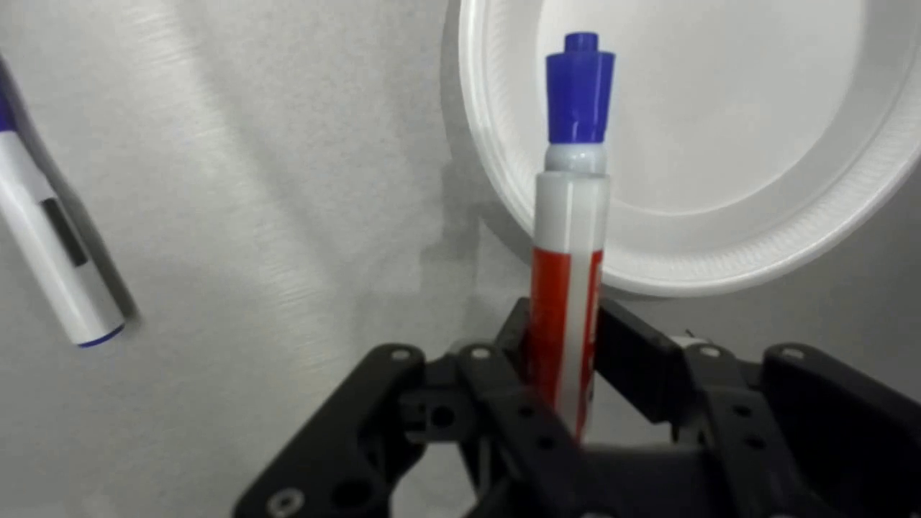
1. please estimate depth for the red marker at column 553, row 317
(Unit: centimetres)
13.9 cm
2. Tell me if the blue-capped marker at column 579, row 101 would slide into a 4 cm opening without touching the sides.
Yes
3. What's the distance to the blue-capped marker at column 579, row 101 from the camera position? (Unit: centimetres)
12.7 cm
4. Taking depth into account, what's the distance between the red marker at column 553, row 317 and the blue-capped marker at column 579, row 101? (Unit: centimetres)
5.5 cm
